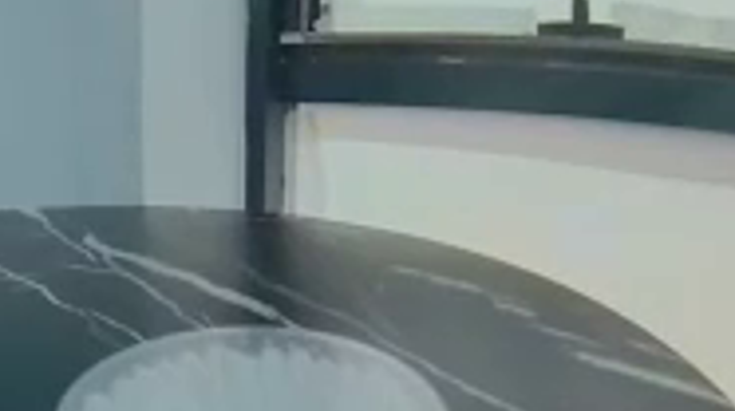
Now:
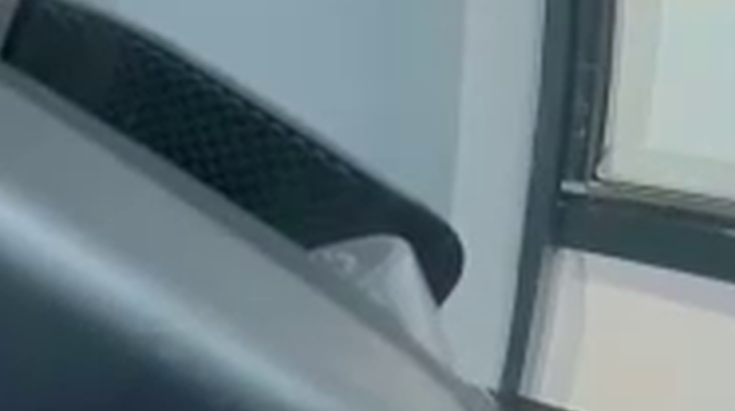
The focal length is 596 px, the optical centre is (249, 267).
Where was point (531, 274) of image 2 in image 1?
[259, 125]
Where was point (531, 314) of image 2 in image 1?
[265, 162]
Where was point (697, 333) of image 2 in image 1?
[434, 172]
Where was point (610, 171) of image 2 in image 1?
[328, 26]
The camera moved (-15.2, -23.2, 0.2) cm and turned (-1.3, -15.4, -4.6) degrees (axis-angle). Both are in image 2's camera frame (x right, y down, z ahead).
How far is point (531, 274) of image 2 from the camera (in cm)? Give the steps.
Match in image 1: (259, 125)
Lens distortion: too large to triangulate
Estimated depth ~ 86.0 cm
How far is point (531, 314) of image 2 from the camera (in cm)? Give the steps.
Match in image 1: (265, 162)
Lens distortion: too large to triangulate
Estimated depth ~ 87.1 cm
